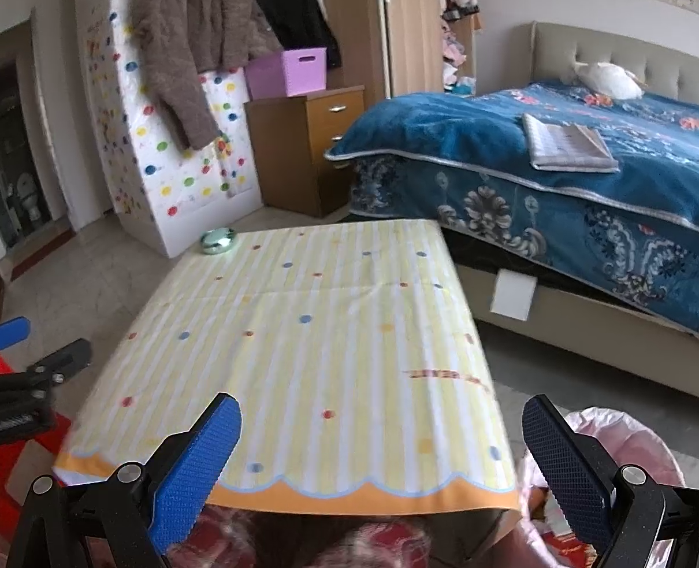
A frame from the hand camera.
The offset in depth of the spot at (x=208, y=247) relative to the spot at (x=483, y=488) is 36.6 centimetres.
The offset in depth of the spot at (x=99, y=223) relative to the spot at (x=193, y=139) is 104.1 centimetres.
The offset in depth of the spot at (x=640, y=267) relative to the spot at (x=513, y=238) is -16.0 centimetres.
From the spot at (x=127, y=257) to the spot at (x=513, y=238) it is 187.6 centimetres.
